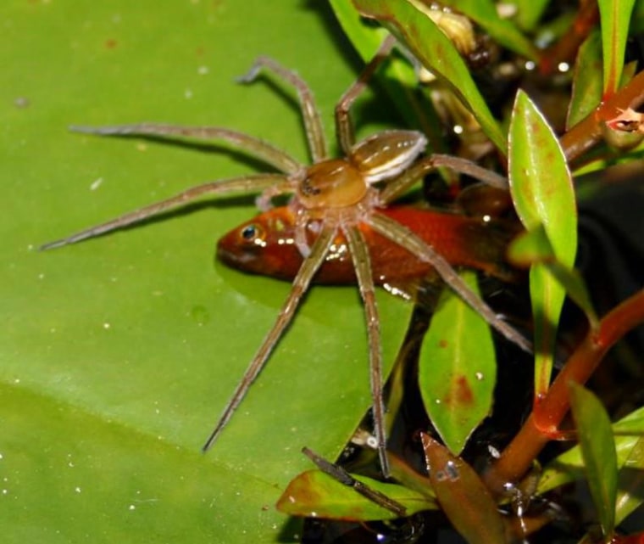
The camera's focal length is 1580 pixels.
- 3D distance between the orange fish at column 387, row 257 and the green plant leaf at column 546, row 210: 4 centimetres
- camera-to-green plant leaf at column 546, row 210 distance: 17 centimetres
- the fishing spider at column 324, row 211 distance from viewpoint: 21 centimetres
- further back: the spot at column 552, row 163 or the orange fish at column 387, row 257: the orange fish at column 387, row 257
